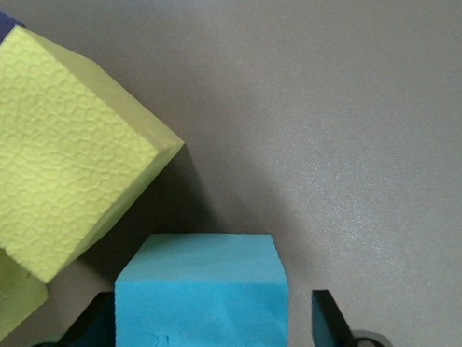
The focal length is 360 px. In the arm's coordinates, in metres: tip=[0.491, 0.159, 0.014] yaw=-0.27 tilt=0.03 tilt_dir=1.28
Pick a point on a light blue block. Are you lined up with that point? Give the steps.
Light blue block: at (201, 299)
Going straight down, the gripper lands at: (215, 299)
Error right in the picture ≈ -0.002 m
Error up in the picture ≈ 0.019 m
Picture right, in the arm's axes = (cos(yaw), sin(yaw)) = (cos(-0.27), sin(-0.27)) = (0.964, -0.267)
Picture up, in the arm's axes = (-sin(yaw), cos(yaw)) = (0.267, 0.964)
Move = error right × picture right + error up × picture up = -0.002 × (0.964, -0.267) + 0.019 × (0.267, 0.964) = (0.003, 0.019) m
New position = tip + move = (0.491, 0.159) + (0.003, 0.019) = (0.494, 0.178) m
Length of the move = √(0.003² + 0.019²) = 0.019 m
Lined up (within 0.02 m)? 0.019 < 0.02, so yes
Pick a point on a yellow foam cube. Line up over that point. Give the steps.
Yellow foam cube: at (49, 150)
Going straight down, the gripper lands at: (215, 299)
Error right in the picture ≈ -0.050 m
Error up in the picture ≈ 0.070 m
Picture right, in the arm's axes = (cos(yaw), sin(yaw)) = (cos(-0.27), sin(-0.27)) = (0.964, -0.267)
Picture up, in the arm's axes = (-sin(yaw), cos(yaw)) = (0.267, 0.964)
Move = error right × picture right + error up × picture up = -0.050 × (0.964, -0.267) + 0.070 × (0.267, 0.964) = (-0.030, 0.081) m
New position = tip + move = (0.491, 0.159) + (-0.030, 0.081) = (0.461, 0.240) m
Length of the move = √((-0.030)² + 0.081²) = 0.086 m
Lined up before the move (within 0.02 m)? 0.086 ≥ 0.02, so no
